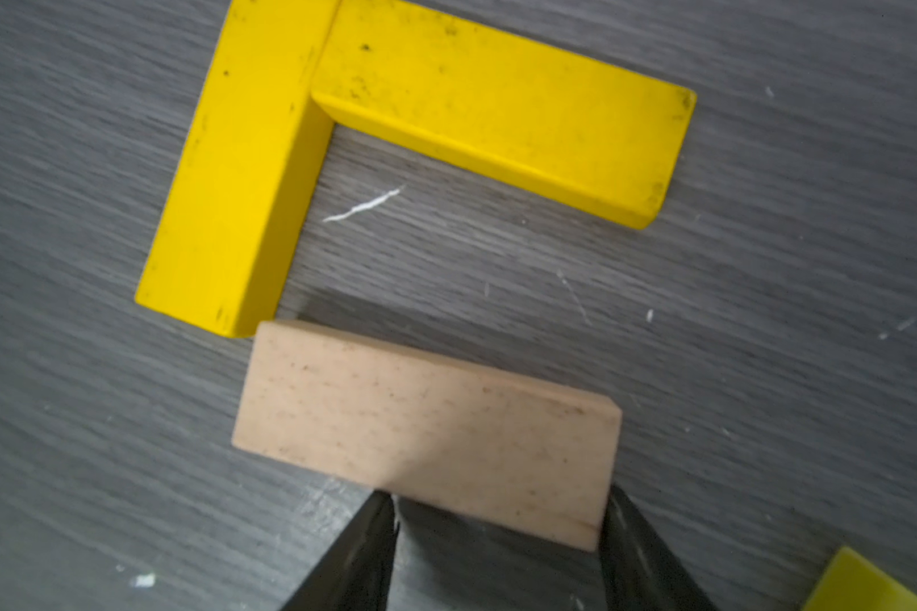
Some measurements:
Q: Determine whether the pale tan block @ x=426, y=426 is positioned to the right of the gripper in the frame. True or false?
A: false
